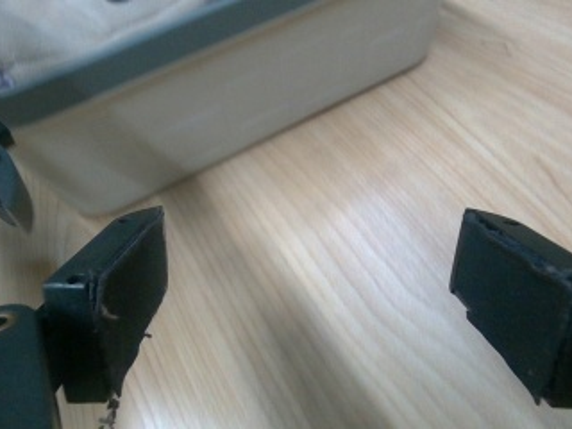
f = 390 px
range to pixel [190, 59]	0.159 m.
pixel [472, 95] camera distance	0.230 m.
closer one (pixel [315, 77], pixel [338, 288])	Pixel [338, 288].
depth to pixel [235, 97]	0.189 m.
